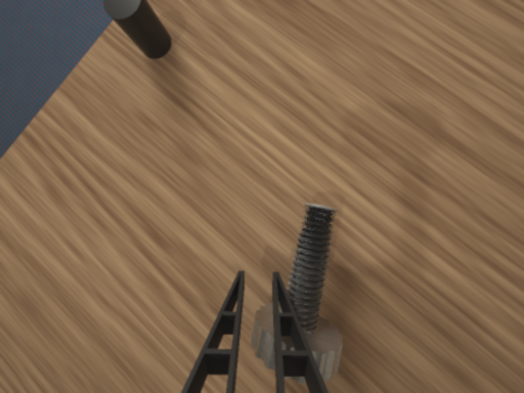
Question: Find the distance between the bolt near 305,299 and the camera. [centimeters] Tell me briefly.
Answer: The distance between the lens and the bolt near 305,299 is 11.5 cm.

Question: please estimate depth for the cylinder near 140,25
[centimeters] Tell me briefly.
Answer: The distance from the camera to the cylinder near 140,25 is 14.3 cm.

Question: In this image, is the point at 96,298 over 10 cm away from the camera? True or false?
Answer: true

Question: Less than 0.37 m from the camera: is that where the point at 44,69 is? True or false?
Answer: false

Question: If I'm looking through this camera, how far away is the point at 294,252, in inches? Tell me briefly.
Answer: The depth of the point at 294,252 is 5.9 in.

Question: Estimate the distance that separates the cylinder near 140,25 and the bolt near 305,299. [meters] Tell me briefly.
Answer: Straight-line distance, the cylinder near 140,25 to the bolt near 305,299: 0.193 m.

